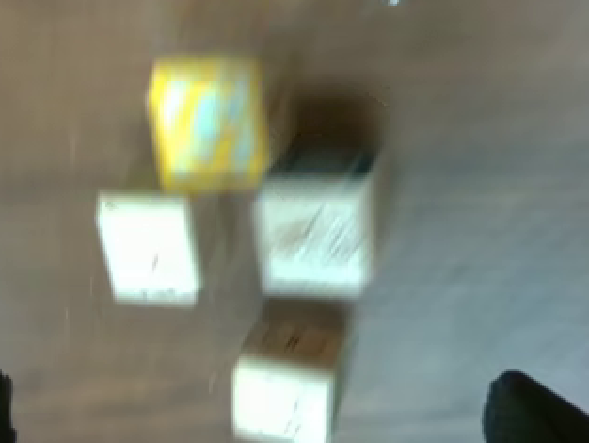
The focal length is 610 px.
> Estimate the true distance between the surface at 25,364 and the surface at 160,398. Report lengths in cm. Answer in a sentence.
The distance separating the surface at 25,364 and the surface at 160,398 is roughly 6.5 centimeters.
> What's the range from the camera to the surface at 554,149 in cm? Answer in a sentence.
The distance from the camera to the surface at 554,149 is 17.1 centimeters.
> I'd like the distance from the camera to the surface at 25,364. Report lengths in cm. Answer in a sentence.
The scene depth at the surface at 25,364 is 26.4 centimeters.
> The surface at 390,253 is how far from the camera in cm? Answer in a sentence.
The estimated depth of the surface at 390,253 from the camera is 19.7 centimeters.
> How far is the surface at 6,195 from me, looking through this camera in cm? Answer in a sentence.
The distance between the lens and the surface at 6,195 is 22.8 centimeters.
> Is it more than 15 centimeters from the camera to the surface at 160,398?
yes
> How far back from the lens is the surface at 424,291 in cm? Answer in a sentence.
The distance from the camera to the surface at 424,291 is 19.9 centimeters.
